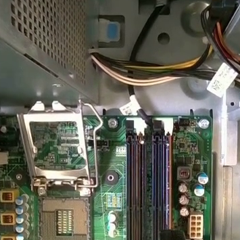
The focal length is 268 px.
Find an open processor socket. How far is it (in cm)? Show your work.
Pixel: (61, 224)
Opposite edges: (40, 223), (89, 223)
Size in pixels = 89 - 40 = 49 px
Actual size ~ 4.0 cm
Distance from the camera = focal length * actual size / size in pixels = 268 * 4.0 / 49 = 21.9 cm
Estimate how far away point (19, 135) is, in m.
0.213
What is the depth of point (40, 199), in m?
0.213
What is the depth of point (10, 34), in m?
0.087
